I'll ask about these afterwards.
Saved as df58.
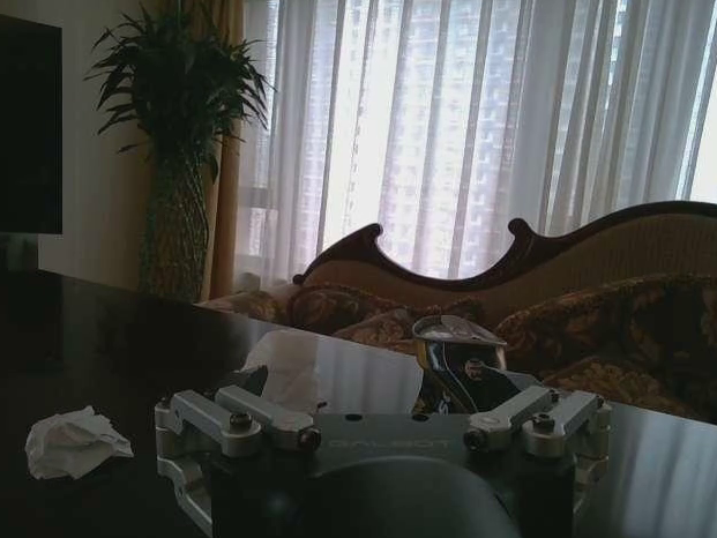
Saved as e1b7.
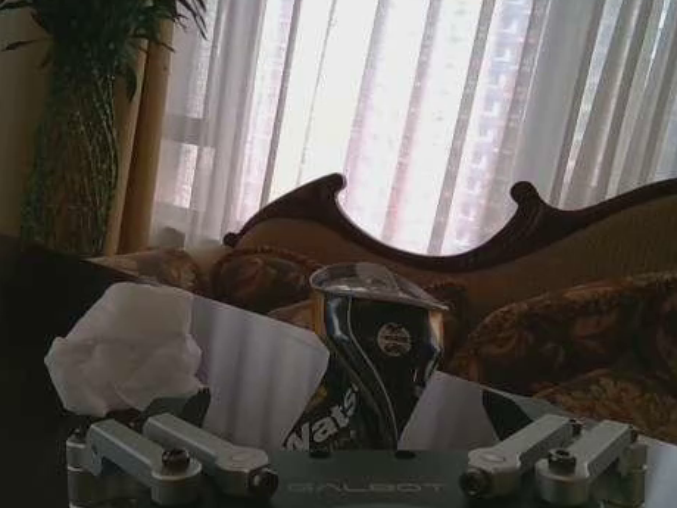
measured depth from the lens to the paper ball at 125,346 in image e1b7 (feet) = 0.9
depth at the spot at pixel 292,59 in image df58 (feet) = 8.5
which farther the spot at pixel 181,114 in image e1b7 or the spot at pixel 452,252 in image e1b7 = spot at pixel 181,114 in image e1b7
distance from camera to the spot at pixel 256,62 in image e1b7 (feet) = 8.2
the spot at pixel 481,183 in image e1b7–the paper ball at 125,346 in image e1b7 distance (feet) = 6.7
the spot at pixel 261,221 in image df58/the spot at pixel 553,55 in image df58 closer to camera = spot at pixel 553,55 in image df58
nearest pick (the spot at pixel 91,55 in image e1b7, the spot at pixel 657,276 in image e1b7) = spot at pixel 657,276 in image e1b7
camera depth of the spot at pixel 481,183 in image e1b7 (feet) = 7.2
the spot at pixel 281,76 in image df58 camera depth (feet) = 8.6
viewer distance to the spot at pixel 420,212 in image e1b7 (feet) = 7.5
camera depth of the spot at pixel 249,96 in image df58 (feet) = 7.0
